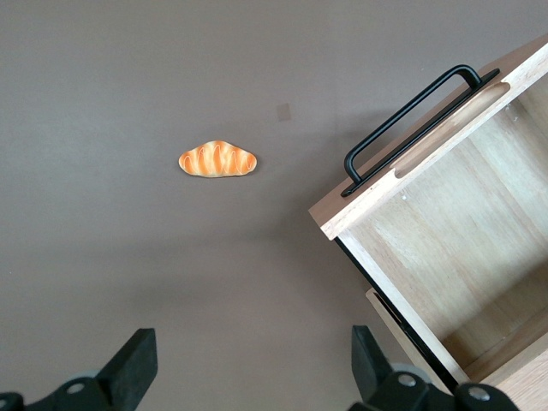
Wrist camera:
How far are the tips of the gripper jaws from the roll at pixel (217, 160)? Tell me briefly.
About 43.8 cm straight-line.
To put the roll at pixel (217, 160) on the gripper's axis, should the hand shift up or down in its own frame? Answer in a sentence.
The gripper should go up.
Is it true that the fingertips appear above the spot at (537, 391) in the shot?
Yes.
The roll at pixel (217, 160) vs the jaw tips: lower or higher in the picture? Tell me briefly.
In the picture, the roll at pixel (217, 160) appears higher than the jaw tips.
